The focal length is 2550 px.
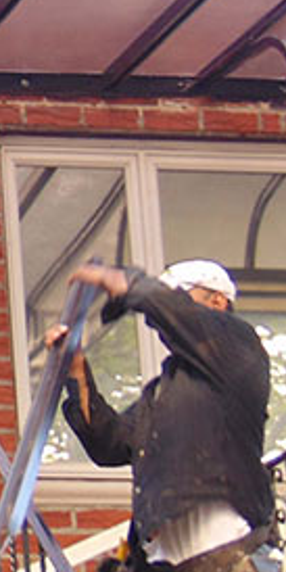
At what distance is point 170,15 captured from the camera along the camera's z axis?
10651 mm

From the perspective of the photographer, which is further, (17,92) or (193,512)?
(17,92)

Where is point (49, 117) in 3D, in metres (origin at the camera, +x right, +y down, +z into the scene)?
(-0.42, -0.76, 11.49)

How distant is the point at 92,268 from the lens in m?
7.29

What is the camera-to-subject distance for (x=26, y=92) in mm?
11474

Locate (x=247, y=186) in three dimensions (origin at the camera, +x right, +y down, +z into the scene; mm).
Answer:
(487, -462, 11870)

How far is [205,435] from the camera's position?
24.5 feet

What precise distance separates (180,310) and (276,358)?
14.5 ft

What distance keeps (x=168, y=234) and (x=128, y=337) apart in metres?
0.54

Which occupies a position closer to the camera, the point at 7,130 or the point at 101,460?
the point at 101,460

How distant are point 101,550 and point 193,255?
1869mm

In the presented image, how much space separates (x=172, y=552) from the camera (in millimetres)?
7413

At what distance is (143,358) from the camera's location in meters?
11.5

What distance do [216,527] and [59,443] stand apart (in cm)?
393

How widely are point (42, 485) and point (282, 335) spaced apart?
1456 millimetres

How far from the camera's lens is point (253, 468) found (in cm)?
749

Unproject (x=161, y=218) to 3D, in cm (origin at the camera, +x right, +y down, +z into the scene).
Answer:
(9, -31, 1170)

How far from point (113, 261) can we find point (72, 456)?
0.93 m

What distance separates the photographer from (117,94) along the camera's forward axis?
1160 cm

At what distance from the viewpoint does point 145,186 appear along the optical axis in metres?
11.7
